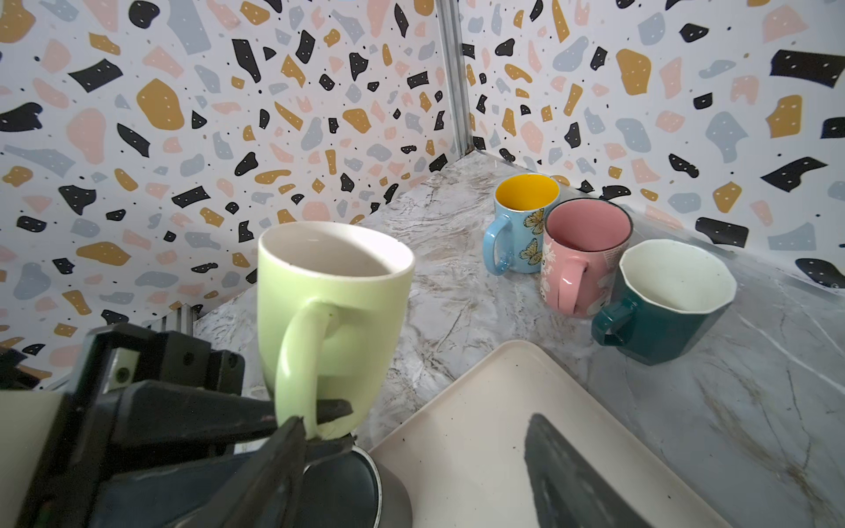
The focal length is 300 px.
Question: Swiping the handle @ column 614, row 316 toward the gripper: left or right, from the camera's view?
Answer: Left.

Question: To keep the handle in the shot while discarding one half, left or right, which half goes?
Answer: Left.

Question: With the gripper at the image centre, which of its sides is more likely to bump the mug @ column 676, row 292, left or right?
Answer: Right.

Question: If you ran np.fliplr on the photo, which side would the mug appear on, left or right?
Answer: Left.

